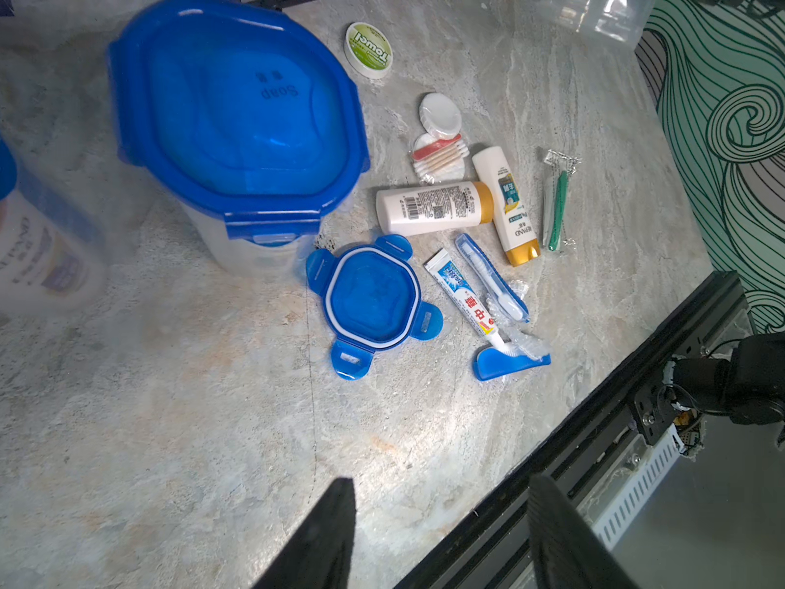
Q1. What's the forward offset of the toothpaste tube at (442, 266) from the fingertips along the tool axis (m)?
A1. Something like 0.239 m.

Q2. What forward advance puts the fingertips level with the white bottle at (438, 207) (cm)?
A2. Something like 25.6 cm.

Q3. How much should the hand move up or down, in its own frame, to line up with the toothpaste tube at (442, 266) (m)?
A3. You'd move 0.030 m down.

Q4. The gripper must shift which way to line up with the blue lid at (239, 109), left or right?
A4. Left, judging by the image.

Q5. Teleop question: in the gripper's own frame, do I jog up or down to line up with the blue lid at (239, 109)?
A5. Shift up.

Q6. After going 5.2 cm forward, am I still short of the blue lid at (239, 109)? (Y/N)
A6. Y

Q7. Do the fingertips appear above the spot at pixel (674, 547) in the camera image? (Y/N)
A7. Y.

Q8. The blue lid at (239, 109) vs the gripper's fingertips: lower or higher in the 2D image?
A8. In the 2D image, the blue lid at (239, 109) appears higher than the gripper's fingertips.

